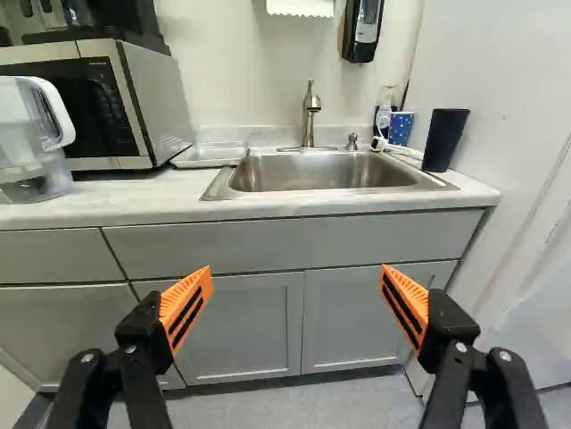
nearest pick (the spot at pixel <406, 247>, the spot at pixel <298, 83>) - The spot at pixel <406, 247>
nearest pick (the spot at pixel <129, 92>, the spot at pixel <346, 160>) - The spot at pixel <129, 92>
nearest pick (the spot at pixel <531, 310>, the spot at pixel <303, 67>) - The spot at pixel <531, 310>
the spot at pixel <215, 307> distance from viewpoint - 58.7 cm
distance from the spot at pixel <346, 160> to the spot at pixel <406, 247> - 47.7 cm
